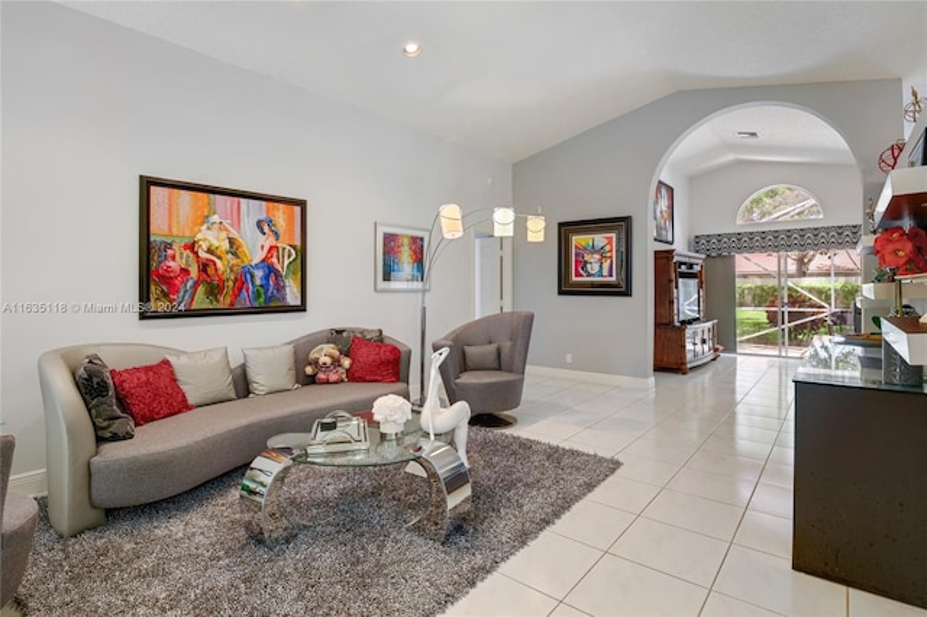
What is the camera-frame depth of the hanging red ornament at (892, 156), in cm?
401.0
